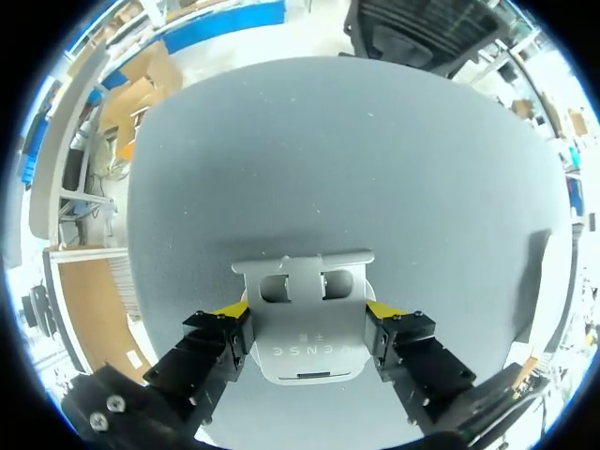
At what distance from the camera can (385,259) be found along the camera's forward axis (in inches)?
5.84

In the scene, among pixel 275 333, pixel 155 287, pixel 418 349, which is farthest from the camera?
pixel 155 287

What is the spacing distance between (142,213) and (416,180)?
25.8 centimetres

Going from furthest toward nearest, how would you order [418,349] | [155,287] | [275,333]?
[155,287], [275,333], [418,349]

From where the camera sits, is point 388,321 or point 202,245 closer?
point 388,321

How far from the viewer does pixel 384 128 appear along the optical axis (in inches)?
5.94

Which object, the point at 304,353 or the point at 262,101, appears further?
the point at 262,101

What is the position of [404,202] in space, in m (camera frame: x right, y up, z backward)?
(0.080, 0.025, -0.150)

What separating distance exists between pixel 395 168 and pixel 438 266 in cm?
9.7

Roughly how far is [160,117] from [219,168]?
0.116 m

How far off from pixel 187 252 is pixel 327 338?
12.7 centimetres

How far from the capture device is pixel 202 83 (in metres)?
0.145

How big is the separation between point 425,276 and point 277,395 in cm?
17.9

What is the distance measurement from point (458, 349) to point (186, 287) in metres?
0.296

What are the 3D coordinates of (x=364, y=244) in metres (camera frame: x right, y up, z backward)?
(0.042, -0.009, -0.148)

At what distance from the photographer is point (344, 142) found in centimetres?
14.9

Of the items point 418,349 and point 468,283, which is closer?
point 418,349

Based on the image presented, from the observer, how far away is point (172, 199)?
5.57 inches

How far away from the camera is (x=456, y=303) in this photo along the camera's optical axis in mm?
151

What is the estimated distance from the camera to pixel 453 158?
0.505 ft

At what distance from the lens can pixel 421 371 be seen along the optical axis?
1.85 inches

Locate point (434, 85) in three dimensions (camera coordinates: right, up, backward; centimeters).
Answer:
(15.7, 18.3, -15.7)

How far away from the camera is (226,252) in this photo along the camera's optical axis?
14.3 cm
